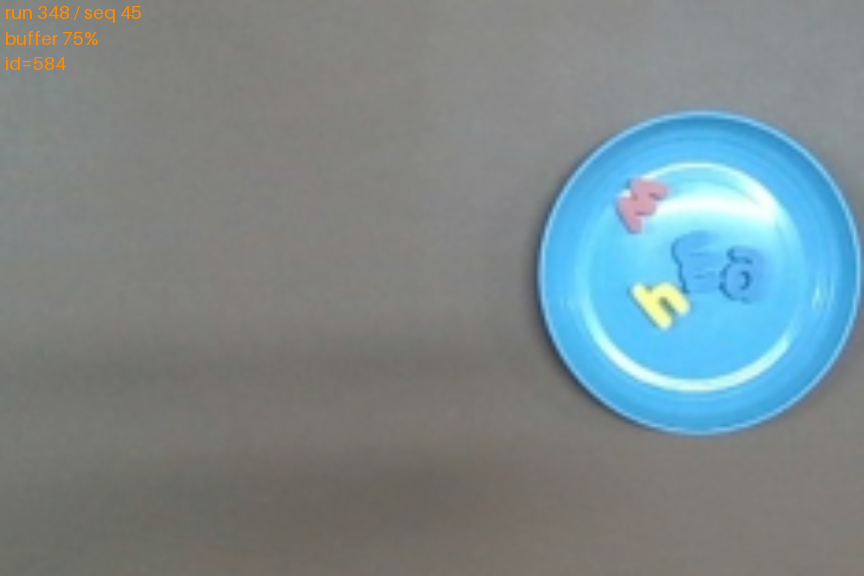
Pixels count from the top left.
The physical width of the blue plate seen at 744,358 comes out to 7.8 inches.
